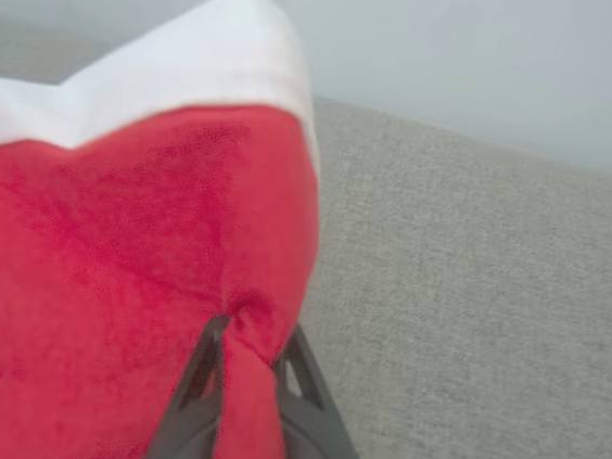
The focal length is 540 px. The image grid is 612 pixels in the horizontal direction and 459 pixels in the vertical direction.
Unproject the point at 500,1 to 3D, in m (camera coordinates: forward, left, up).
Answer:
(0.364, -0.122, 0.142)

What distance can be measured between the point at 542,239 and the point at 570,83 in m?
0.202

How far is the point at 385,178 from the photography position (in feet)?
0.801

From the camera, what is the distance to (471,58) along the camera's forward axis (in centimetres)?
39.0

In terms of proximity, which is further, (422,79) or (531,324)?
(422,79)

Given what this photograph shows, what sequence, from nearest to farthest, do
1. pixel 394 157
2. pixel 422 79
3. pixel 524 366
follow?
pixel 524 366
pixel 394 157
pixel 422 79

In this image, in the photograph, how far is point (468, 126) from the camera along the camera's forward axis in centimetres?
42.1

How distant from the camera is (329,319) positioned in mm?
177

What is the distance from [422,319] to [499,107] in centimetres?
27.0

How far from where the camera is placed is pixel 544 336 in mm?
188

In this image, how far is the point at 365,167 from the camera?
0.248 metres

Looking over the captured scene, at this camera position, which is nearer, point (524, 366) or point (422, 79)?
point (524, 366)

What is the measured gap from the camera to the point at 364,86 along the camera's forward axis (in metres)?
0.418

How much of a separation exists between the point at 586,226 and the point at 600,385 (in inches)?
3.53

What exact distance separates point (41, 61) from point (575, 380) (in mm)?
284

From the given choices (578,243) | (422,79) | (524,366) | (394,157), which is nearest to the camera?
(524,366)

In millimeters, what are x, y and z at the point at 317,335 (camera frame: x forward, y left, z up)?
(171, -4, -35)

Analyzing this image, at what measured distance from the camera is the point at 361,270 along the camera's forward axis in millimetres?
197

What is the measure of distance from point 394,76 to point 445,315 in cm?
26.3

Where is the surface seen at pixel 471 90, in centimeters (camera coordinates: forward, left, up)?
(40.4, -11.8, 9.7)

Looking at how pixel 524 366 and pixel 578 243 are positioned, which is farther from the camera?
pixel 578 243

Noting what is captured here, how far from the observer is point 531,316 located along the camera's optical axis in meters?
0.194

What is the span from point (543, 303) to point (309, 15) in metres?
0.274
